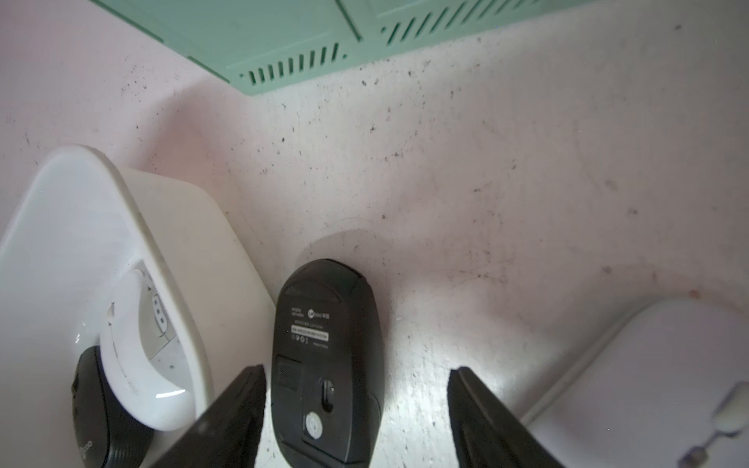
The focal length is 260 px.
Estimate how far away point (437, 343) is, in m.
0.13
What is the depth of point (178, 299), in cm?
10.8
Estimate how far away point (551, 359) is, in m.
0.11
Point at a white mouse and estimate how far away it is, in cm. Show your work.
Location: (144, 363)
Edges: (115, 285), (169, 430)
Size in pixels = sqrt((169 - 115)^2 + (430 - 285)^2) = 155 px
Actual size: about 10.2 cm
Depth = focal length * actual size / size in pixels = 260 * 10.2 / 155 = 17.1 cm
